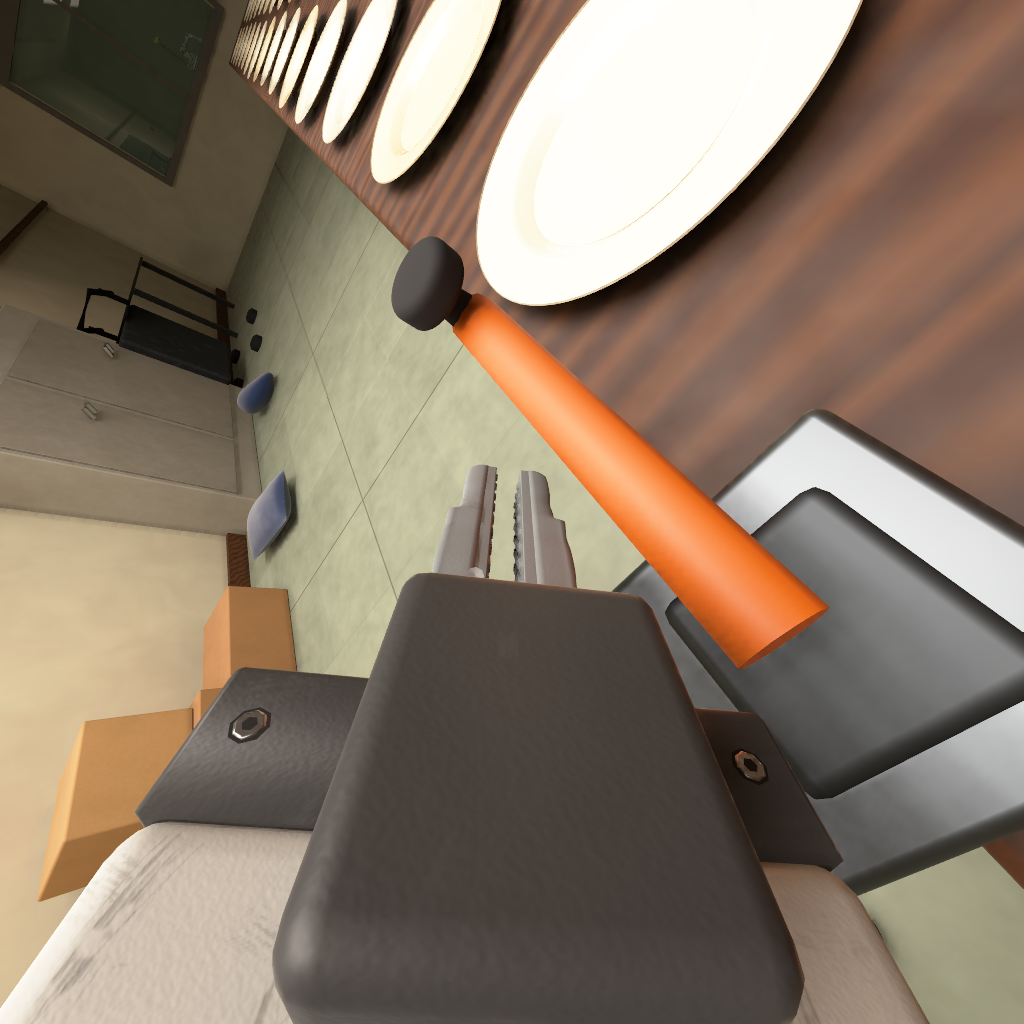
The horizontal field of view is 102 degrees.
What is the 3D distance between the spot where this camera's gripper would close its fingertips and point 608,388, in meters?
0.12

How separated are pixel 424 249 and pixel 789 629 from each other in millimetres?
151

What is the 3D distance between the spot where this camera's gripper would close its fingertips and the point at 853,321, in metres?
0.16

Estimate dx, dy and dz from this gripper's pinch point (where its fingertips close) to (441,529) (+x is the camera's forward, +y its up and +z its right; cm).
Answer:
(144.0, -7.9, -27.4)

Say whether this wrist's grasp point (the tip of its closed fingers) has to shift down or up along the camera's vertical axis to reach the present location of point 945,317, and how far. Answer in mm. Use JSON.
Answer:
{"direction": "up", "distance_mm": 63}

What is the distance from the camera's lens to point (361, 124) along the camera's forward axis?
702 mm

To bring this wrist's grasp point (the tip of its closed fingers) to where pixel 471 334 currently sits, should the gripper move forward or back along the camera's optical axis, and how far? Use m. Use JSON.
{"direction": "back", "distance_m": 0.020}

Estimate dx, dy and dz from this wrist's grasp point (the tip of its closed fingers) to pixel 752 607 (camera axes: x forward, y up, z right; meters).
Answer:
(-0.095, -0.027, 0.045)

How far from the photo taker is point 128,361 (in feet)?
10.99

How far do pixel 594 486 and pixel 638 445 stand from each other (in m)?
0.01

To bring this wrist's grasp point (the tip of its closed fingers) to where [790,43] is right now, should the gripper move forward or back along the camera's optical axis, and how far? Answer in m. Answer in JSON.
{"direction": "forward", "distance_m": 0.030}

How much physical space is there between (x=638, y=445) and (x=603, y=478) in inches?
0.46

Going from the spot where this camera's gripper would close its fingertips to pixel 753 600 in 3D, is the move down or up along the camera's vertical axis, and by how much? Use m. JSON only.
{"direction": "down", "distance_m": 0.026}

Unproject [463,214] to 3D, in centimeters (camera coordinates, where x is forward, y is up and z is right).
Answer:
(41.2, 29.9, -4.9)

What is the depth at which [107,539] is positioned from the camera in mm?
2649

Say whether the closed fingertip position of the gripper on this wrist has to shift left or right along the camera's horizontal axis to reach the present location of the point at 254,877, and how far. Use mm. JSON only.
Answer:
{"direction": "left", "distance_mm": 22}

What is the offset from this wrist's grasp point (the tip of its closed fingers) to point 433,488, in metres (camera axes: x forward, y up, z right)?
(1.529, 0.087, -0.323)

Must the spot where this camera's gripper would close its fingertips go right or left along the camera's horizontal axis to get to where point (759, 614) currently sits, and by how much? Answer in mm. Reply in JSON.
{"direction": "right", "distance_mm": 46}

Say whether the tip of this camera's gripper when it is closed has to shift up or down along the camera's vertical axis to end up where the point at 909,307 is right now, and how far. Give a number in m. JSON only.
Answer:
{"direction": "up", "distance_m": 0.071}

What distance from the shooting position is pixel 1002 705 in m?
0.09
